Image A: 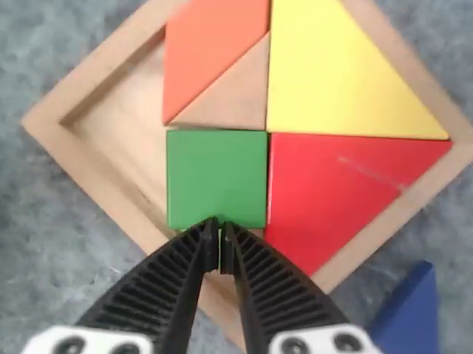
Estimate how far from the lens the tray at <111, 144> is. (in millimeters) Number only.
129
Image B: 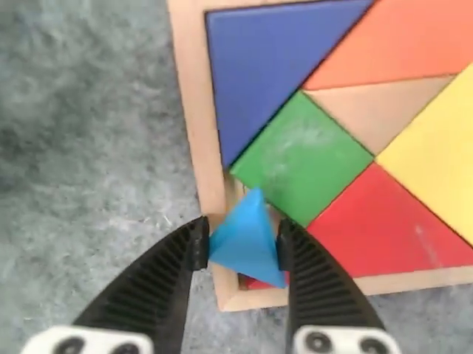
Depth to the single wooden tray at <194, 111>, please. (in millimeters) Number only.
112
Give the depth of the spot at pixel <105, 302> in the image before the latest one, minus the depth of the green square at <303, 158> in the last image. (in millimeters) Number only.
-33
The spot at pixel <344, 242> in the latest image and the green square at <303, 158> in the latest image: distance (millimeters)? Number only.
40
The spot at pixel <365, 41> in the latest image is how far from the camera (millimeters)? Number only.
105
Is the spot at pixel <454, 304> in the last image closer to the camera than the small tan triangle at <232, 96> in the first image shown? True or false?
False.
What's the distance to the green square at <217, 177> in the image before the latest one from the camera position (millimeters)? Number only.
124
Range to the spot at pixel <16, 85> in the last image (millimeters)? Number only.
112
